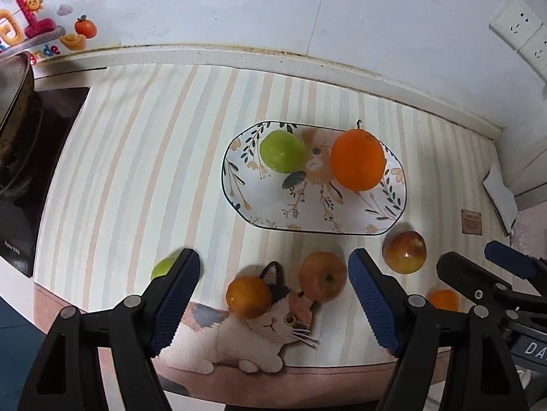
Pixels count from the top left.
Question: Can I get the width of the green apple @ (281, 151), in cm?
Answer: Around 6.1 centimetres, I'd say.

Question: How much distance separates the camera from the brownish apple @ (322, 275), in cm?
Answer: 25.8 centimetres from the camera.

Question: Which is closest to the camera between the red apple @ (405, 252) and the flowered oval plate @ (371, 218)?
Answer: The red apple sits closer.

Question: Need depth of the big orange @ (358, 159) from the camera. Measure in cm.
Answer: About 29.2 centimetres from the camera.

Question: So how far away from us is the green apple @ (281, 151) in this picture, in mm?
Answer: Somewhere near 305 millimetres.

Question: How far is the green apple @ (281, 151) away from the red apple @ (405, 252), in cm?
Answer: ~21.4 centimetres

